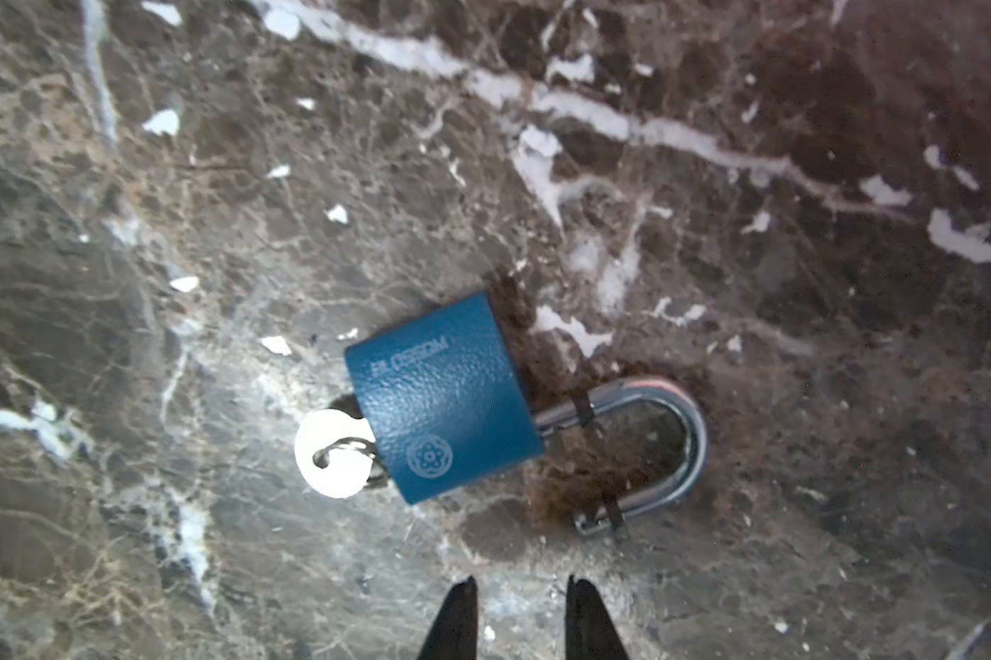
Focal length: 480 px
Suppose the picture is shown in a mirror. Does the thin key @ (335, 441) then appear on the left?
no
What sign is the thin key @ (335, 441)'s horizontal offset from centre if rightward counts as positive, positive or negative?
negative
